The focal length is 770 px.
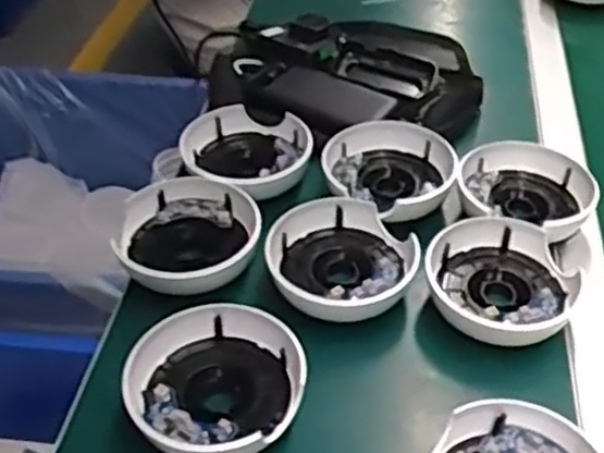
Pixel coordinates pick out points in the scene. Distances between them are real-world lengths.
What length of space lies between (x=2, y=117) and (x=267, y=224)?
25.23 inches

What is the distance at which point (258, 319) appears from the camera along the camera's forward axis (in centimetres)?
54.4

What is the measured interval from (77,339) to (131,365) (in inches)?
11.73

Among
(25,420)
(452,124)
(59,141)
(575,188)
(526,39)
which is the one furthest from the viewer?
(59,141)

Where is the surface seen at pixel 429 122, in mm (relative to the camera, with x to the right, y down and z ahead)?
(125, -102, 754)

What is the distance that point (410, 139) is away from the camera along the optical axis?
714mm

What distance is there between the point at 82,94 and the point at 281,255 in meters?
0.58

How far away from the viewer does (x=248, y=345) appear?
55.8 cm

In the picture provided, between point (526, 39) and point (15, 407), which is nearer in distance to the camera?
point (15, 407)

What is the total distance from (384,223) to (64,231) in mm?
717

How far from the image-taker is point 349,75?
0.83 meters

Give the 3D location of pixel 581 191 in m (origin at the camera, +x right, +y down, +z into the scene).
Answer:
(0.253, -0.032, 0.688)

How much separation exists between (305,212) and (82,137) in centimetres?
60.5

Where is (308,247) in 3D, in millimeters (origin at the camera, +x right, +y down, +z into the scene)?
(5, 17, 628)

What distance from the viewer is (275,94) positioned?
0.79 meters

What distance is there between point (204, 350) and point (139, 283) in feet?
0.26

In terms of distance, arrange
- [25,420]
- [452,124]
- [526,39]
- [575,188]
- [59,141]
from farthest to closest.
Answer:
[59,141] → [526,39] → [25,420] → [452,124] → [575,188]

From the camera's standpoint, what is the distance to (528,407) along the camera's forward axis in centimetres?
49.2

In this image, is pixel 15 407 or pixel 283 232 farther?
pixel 15 407

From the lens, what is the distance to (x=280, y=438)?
0.50 metres

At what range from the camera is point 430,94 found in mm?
782

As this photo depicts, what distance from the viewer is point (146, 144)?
1.14 m

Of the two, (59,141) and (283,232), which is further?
(59,141)
